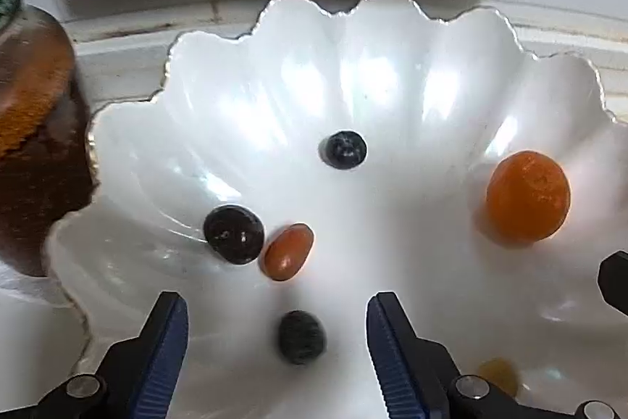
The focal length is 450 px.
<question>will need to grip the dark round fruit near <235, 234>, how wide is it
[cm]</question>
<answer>Approximately 2.9 cm.</answer>
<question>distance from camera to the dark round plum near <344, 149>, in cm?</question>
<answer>Approximately 23.6 cm.</answer>
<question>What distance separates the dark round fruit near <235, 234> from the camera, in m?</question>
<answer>Approximately 0.197 m.</answer>
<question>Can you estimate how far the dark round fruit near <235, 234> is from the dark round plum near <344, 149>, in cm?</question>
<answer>Approximately 7.9 cm.</answer>
